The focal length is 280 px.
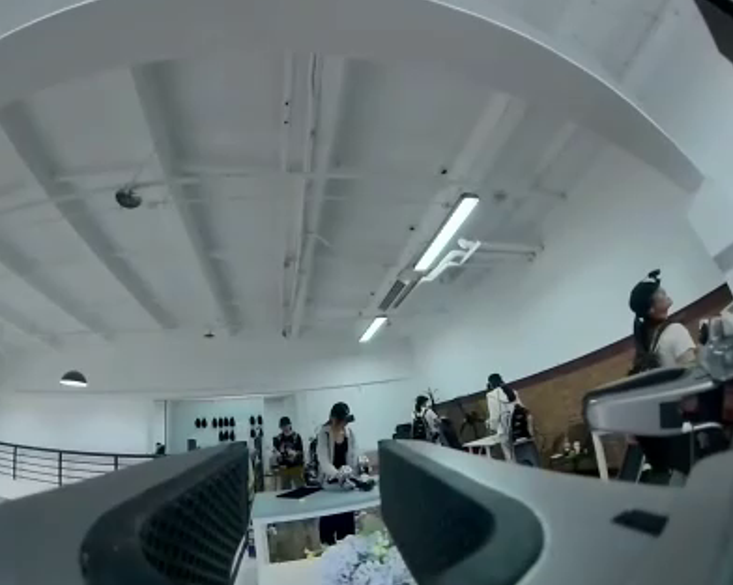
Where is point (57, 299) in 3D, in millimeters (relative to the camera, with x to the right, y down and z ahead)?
(-5267, 63, 3106)

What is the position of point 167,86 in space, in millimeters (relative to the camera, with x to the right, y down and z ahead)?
(-1482, -1680, 1606)

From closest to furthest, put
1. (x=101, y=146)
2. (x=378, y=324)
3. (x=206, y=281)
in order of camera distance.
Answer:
(x=101, y=146), (x=206, y=281), (x=378, y=324)

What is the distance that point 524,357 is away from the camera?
13.014ft

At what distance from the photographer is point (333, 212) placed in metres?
3.31

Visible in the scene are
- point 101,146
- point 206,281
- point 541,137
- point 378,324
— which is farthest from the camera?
point 378,324

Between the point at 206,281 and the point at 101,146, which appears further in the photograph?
the point at 206,281

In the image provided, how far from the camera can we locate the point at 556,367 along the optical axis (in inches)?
136.26

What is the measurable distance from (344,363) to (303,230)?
3913 mm

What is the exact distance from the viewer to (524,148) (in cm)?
276.4

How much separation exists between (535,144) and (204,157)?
3.38 m

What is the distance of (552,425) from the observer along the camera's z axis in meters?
3.40

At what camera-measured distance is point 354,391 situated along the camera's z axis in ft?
20.09

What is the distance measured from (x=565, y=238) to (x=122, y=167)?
508.4 cm

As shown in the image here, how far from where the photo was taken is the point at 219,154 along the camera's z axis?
2.30 m

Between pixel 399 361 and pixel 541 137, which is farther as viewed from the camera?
pixel 399 361

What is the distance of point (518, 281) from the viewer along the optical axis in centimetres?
406.8

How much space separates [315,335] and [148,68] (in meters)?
5.76

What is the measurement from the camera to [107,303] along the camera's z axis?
3.89 metres

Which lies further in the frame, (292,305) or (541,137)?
(292,305)

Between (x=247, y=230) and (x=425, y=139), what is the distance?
7.588ft

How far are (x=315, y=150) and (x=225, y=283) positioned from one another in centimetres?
289.4

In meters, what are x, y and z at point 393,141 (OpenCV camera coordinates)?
(0.295, -1.448, 2.575)
